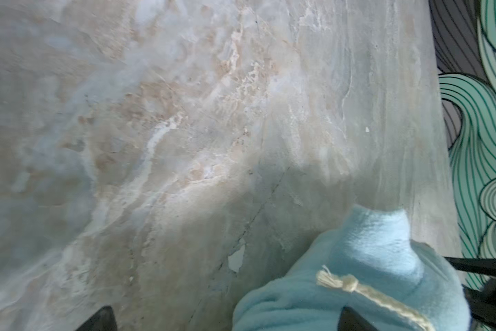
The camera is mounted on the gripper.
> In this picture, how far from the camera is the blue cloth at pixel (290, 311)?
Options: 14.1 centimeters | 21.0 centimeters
14.1 centimeters
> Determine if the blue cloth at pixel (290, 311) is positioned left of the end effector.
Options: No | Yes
No
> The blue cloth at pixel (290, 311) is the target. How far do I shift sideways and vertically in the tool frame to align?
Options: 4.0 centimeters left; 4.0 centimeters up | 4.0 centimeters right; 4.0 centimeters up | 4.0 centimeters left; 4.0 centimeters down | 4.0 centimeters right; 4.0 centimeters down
4.0 centimeters right; 4.0 centimeters down
